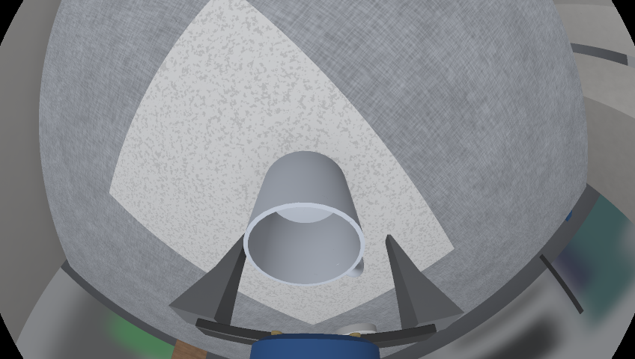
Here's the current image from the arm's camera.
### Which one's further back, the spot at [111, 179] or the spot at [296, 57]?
spot at [111, 179]

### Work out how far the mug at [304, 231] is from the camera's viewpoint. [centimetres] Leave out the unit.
20.4

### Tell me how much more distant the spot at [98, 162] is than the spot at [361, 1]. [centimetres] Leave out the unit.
4.8

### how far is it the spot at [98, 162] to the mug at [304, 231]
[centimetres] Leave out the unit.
28.5

